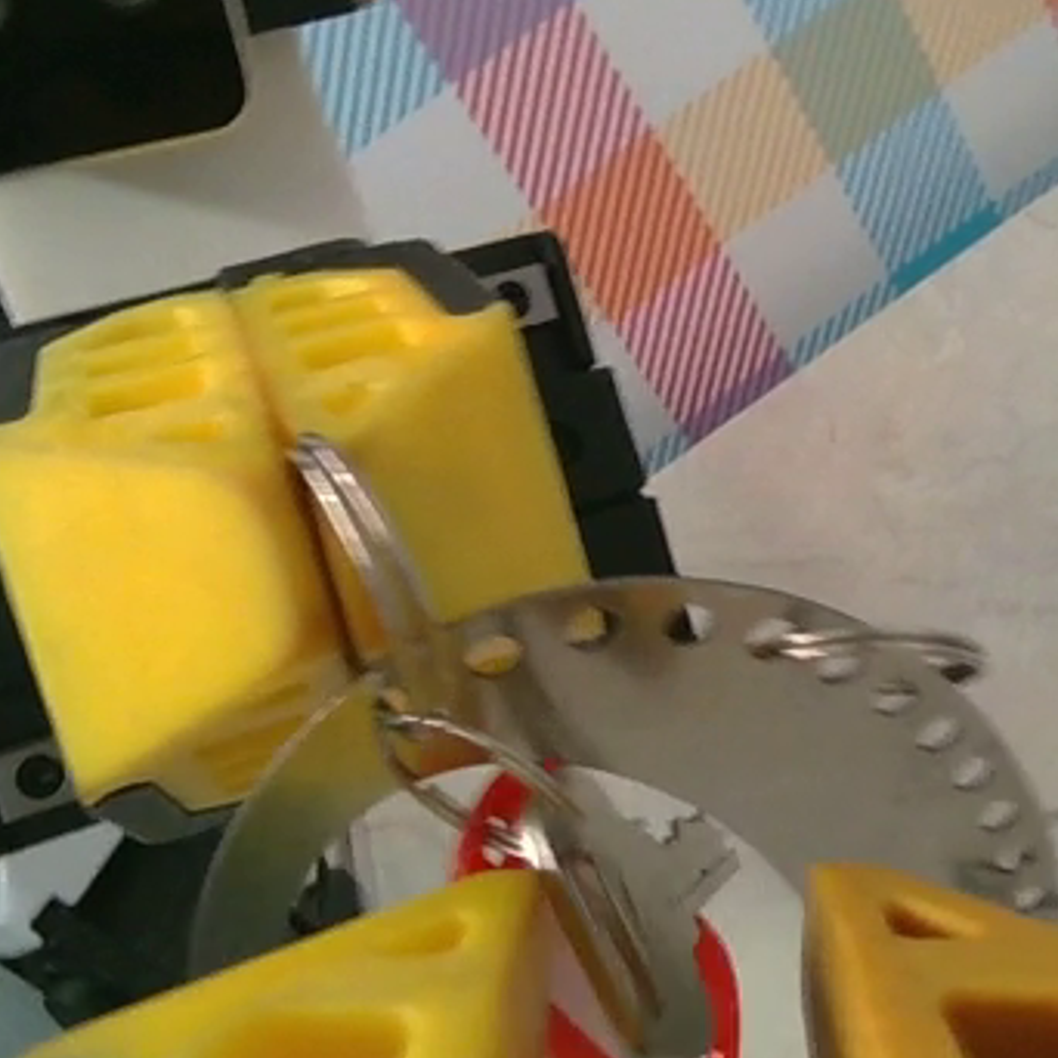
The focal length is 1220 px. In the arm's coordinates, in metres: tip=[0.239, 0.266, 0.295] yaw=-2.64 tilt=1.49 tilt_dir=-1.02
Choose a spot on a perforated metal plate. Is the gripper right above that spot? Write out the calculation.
Perforated metal plate: pixel (858, 753)
Spot straight below the gripper: below the image
Error right in the image ≈ 0.017 m
Error up in the image ≈ 0.014 m
Image right, in the arm's axes = (cos(yaw), sin(yaw)) = (cos(-2.64), sin(-2.64)) = (-0.877, -0.481)
Image up, in the arm's axes = (-sin(yaw), cos(yaw)) = (0.481, -0.877)
Move = error right * image right + error up * image up = 0.017 * (-0.877, -0.481) + 0.014 * (0.481, -0.877) = (-0.008, -0.020) m
Goal = tip + move = (0.239, 0.266) + (-0.008, -0.020) = (0.231, 0.246) m
Distance to move = sqrt((-0.008)^2 + (-0.020)^2) = 0.022 m
Lined up (within 0.02 m)? 0.022 >= 0.02, so no
